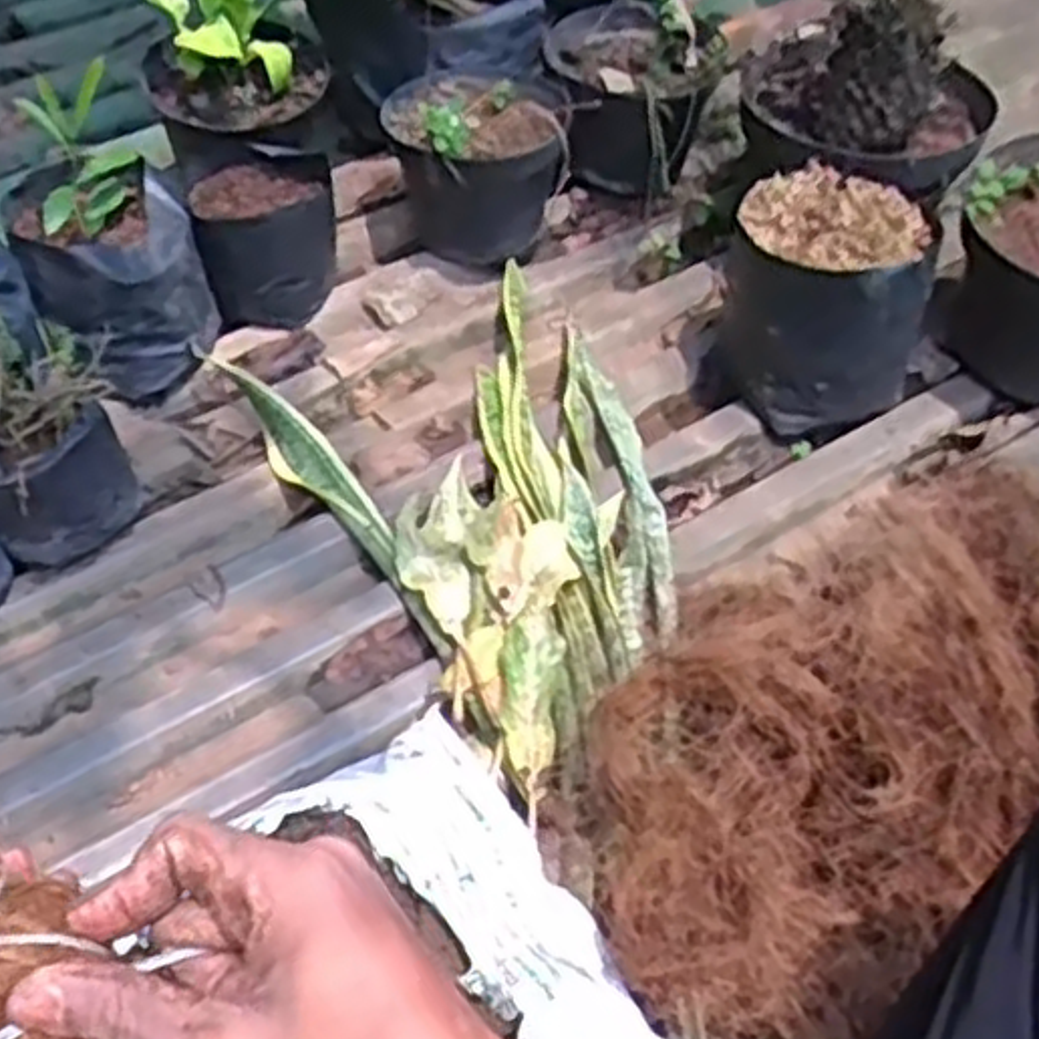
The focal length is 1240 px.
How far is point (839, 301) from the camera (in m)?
0.962
